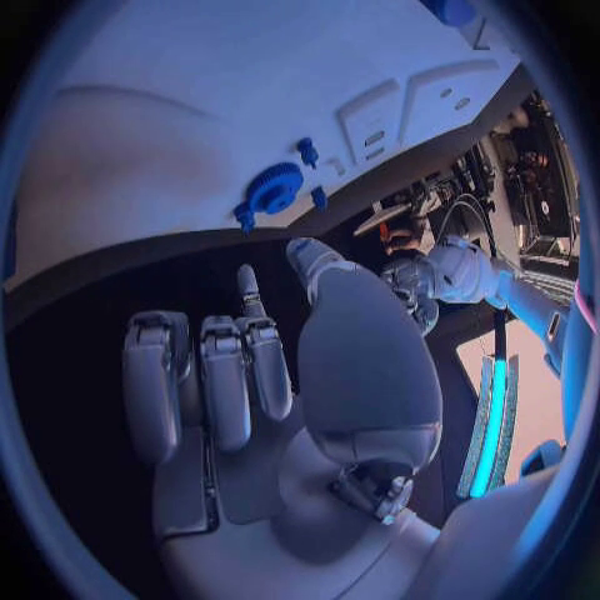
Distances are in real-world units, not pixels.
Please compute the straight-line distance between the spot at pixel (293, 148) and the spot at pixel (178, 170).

approximately 9.0 cm

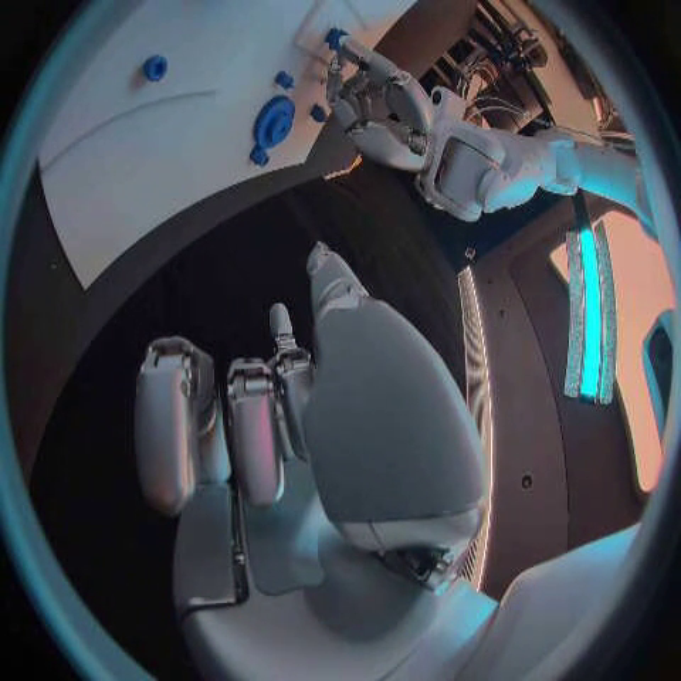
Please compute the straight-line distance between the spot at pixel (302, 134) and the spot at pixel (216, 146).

approximately 17.3 cm

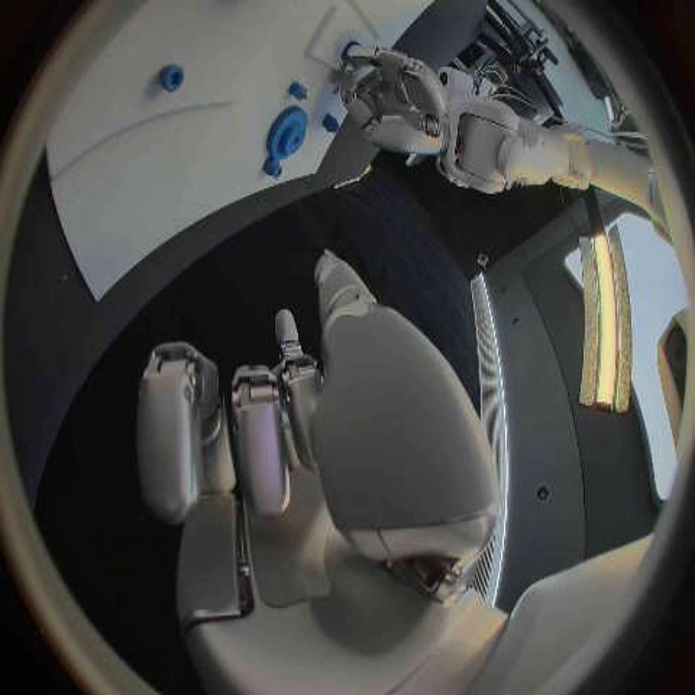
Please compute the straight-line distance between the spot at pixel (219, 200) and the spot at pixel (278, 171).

approximately 8.5 cm

